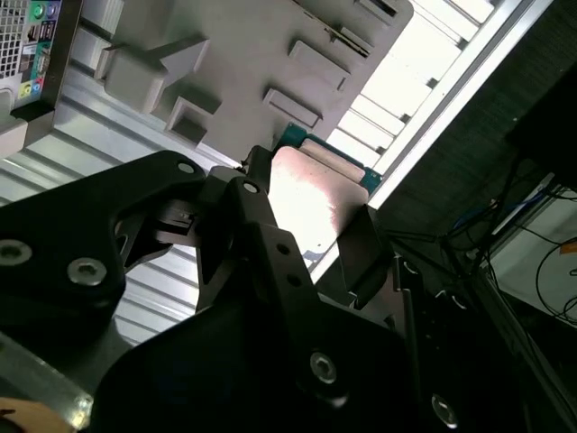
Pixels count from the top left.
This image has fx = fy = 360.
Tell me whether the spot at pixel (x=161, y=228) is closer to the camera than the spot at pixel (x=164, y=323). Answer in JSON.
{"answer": true}

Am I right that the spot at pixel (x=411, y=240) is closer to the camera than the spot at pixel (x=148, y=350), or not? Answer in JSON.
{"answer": false}

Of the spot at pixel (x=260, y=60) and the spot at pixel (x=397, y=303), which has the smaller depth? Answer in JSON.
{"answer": "spot at pixel (x=397, y=303)"}

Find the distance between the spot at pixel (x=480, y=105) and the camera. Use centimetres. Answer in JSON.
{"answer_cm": 115.1}

